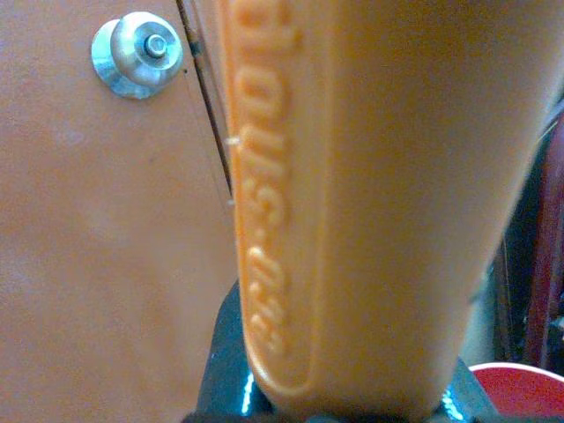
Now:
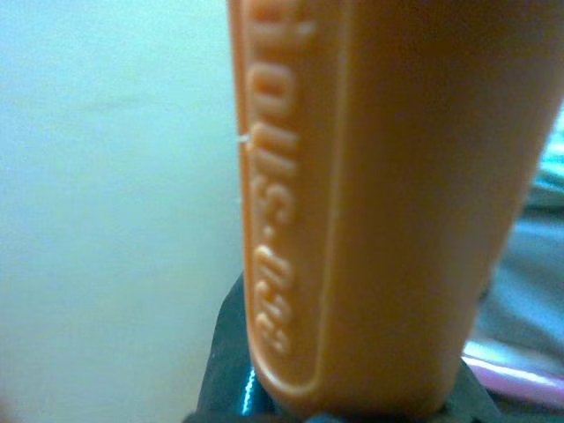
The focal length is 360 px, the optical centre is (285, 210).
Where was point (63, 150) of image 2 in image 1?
hidden
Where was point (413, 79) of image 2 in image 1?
on the gripper
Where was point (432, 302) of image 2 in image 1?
on the gripper
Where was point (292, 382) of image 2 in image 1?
moved
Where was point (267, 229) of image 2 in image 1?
moved
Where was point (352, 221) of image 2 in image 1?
moved
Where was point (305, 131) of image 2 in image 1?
moved
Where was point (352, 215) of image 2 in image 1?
moved
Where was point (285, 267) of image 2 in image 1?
moved
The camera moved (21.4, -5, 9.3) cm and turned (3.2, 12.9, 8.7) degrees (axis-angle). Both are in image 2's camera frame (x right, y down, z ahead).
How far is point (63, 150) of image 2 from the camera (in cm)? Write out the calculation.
In image 1: hidden, so can't triangulate
Depth by eye ≈ 38.2 cm
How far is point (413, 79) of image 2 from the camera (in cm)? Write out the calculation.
In image 1: it moves with the camera, so can't triangulate
Depth by eye ≈ 4.2 cm
